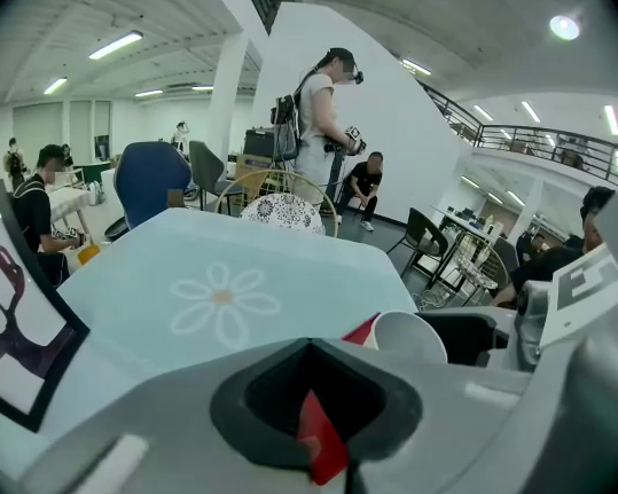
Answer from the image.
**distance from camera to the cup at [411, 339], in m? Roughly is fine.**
about 0.15 meters

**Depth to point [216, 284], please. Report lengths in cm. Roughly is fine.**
about 24 centimeters

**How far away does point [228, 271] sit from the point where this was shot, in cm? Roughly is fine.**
about 27 centimeters

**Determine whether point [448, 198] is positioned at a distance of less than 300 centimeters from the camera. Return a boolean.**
false

